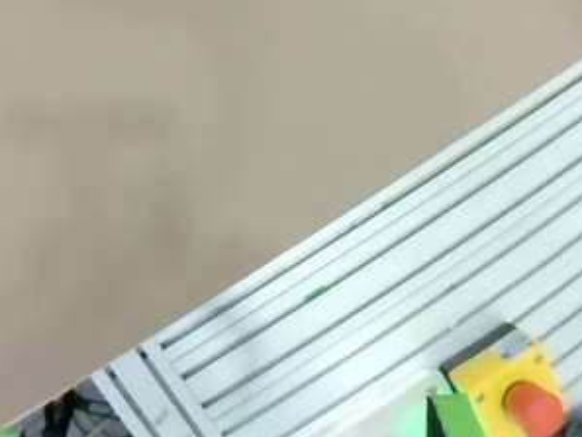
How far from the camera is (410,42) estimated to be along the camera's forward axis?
401 mm

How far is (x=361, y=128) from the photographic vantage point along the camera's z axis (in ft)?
1.322

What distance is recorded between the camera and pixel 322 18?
389 mm

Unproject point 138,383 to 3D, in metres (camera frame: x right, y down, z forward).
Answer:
(-0.119, 0.130, 0.543)

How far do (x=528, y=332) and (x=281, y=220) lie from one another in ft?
1.022

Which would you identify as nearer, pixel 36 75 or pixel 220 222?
pixel 36 75

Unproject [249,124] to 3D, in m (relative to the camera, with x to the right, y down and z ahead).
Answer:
(-0.022, -0.052, 0.390)

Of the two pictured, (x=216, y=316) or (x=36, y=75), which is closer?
(x=36, y=75)

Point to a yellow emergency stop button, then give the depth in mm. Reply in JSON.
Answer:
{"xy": [518, 392], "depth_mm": 526}

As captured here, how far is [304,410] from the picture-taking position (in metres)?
0.572

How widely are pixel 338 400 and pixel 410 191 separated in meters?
0.181

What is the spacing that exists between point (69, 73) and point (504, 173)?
1.203 ft

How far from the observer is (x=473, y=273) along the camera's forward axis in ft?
1.917

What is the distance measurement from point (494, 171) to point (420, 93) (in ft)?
0.640

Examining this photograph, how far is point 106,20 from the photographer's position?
36.6 cm

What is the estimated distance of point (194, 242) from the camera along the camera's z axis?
393 mm

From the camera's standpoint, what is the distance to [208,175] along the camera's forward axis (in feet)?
1.278

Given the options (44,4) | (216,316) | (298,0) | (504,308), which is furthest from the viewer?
(504,308)
